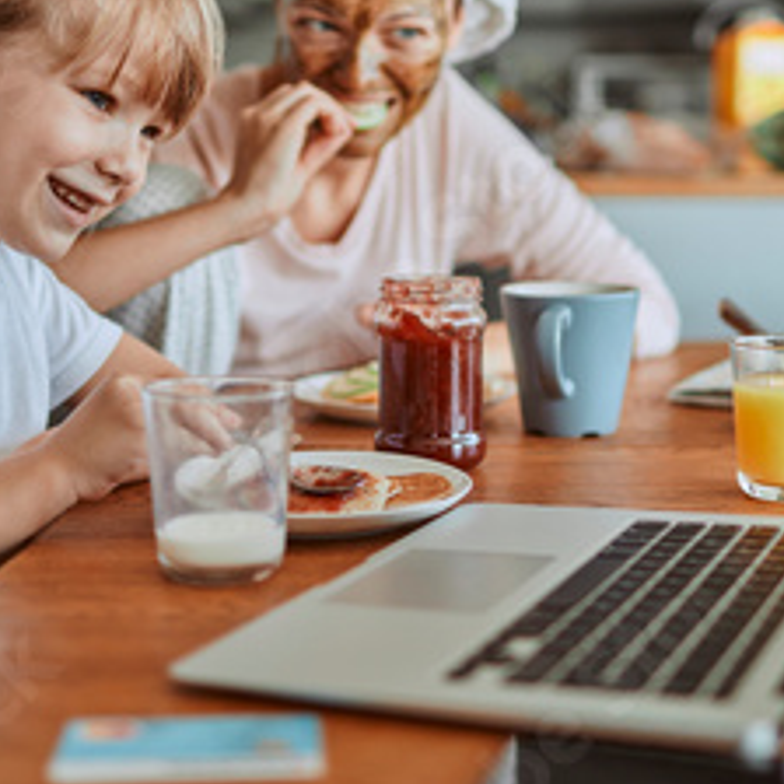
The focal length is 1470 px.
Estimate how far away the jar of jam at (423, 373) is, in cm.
102.1
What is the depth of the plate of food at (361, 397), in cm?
123.7
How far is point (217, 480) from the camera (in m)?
0.722
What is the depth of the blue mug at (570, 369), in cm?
111.1
